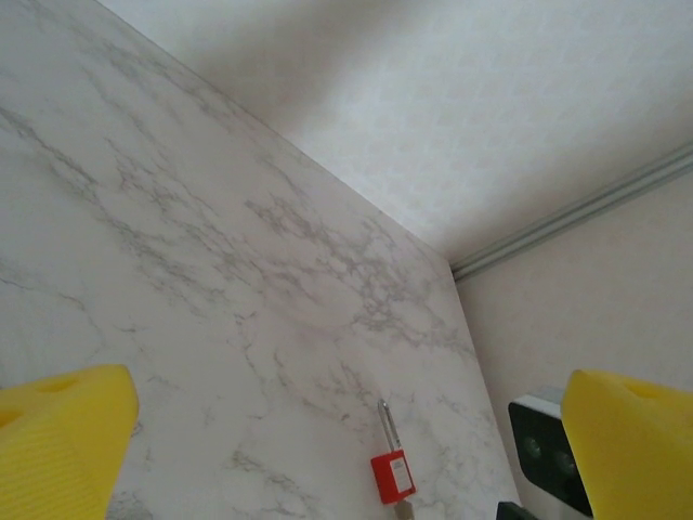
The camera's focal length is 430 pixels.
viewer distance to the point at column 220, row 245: 42.7 centimeters
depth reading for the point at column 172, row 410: 31.0 centimeters
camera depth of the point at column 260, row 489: 33.5 centimeters
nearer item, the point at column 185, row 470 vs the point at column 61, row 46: The point at column 185, row 470
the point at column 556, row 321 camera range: 80.0 centimeters
